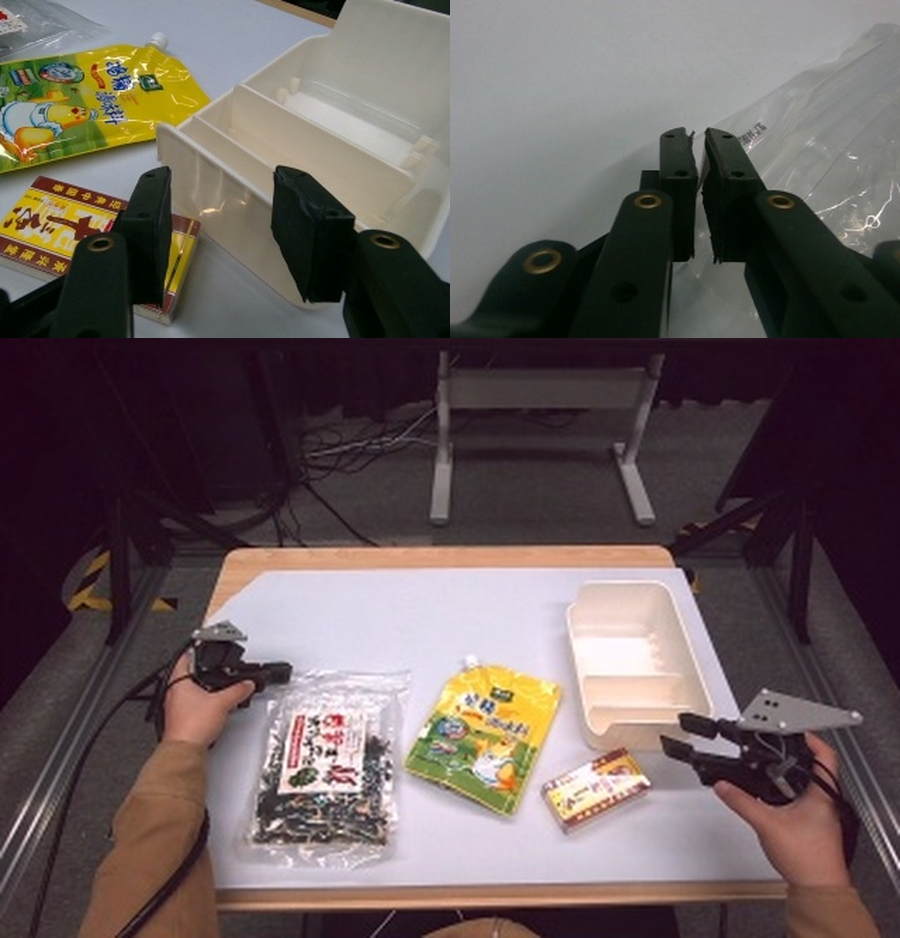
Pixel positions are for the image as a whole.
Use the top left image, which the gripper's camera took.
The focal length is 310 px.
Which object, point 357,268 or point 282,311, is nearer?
point 357,268

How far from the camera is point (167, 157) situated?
168 mm

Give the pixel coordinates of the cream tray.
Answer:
(349, 133)

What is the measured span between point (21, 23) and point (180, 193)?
341mm

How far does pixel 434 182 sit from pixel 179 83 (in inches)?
8.97

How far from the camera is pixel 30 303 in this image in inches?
2.27

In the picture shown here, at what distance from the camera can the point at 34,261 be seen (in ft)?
0.544

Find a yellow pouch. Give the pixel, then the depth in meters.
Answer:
(74, 106), 0.256 meters

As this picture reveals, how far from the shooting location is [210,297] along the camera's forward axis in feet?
0.615

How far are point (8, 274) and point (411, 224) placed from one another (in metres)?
0.232

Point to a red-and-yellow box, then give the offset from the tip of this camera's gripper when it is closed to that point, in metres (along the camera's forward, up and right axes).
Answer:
[63, 232], offset (0.066, -0.033, -0.097)

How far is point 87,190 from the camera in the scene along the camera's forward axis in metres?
0.200

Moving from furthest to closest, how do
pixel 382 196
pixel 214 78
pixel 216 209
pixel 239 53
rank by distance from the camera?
pixel 239 53, pixel 214 78, pixel 382 196, pixel 216 209

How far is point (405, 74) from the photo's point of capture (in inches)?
10.97

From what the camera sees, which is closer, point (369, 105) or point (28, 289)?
point (28, 289)

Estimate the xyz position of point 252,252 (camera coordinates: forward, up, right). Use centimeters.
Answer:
(17.3, -4.7, 1.5)

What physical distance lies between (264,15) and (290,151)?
0.296 meters

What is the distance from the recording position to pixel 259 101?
220 mm

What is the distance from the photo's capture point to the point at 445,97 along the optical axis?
10.68 inches

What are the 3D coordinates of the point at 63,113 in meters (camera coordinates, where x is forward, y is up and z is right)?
(0.247, 0.047, -0.137)
